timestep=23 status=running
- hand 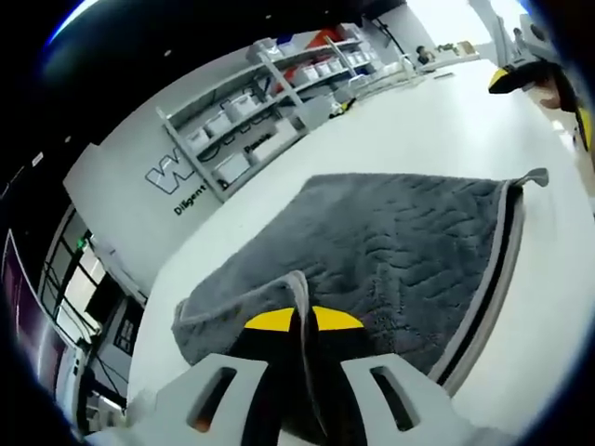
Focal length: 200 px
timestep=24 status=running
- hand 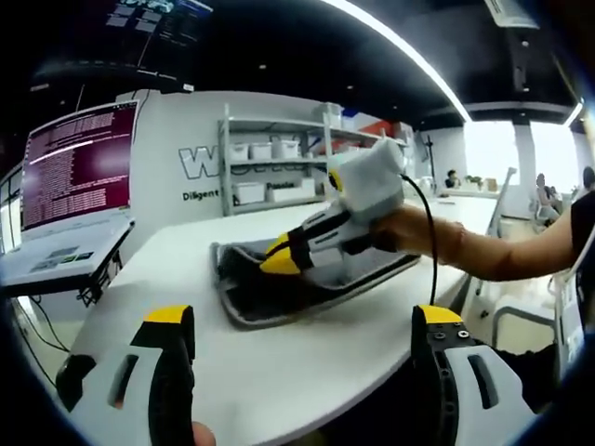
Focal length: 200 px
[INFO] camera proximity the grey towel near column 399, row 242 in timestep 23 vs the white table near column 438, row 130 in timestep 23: the grey towel
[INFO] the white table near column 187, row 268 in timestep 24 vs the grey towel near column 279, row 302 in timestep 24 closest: the grey towel
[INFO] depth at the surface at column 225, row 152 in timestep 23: 2.5 m
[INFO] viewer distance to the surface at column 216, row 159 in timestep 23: 2.4 m
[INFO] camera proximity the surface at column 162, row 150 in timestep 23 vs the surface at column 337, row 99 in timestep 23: the surface at column 162, row 150 in timestep 23
